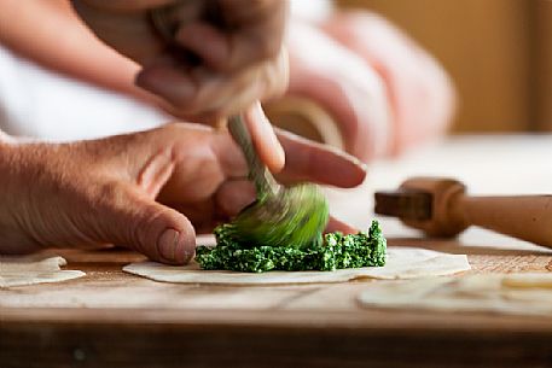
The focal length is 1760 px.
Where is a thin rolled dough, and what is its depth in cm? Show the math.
Position in the image: (391, 270)
Opposite edges: (123, 270), (469, 266)
Size in the image = sqrt((469 - 123)^2 + (270 - 266)^2) = 346 px
Physical size: about 15.3 cm
Distance = focal length * physical size / size in the image = 1760 * 15.3 / 346 = 77.8 cm
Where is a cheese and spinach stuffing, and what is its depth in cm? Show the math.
Position in the image: (295, 255)
Opposite edges: (196, 257), (384, 250)
Size in the image = sqrt((384 - 196)^2 + (257 - 250)^2) = 188 px
Physical size: about 8.3 cm
Distance = focal length * physical size / size in the image = 1760 * 8.3 / 188 = 77.7 cm
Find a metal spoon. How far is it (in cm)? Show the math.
Position in the image: (277, 204)
Opposite edges: (228, 120), (304, 246)
Size in the image = sqrt((304 - 228)^2 + (246 - 120)^2) = 147 px
Physical size: about 6.6 cm
Distance = focal length * physical size / size in the image = 1760 * 6.6 / 147 = 79.0 cm
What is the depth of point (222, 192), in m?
0.90
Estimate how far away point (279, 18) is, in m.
0.69
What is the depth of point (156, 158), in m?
0.86
